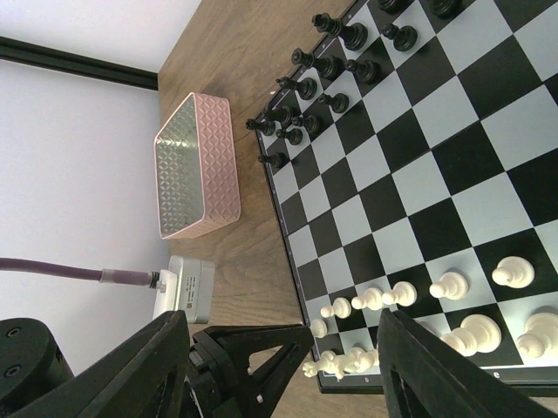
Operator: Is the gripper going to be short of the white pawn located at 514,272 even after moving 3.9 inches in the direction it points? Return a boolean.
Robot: False
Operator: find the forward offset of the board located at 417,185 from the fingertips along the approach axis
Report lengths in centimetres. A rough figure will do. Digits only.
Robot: 13
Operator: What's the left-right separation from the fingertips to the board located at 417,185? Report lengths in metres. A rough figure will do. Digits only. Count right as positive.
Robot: 0.09
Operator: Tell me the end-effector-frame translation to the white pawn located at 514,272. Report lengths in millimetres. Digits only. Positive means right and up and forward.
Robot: 115, -28, 68
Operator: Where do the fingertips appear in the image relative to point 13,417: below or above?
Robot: Above
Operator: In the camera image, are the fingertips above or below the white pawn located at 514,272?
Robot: Below
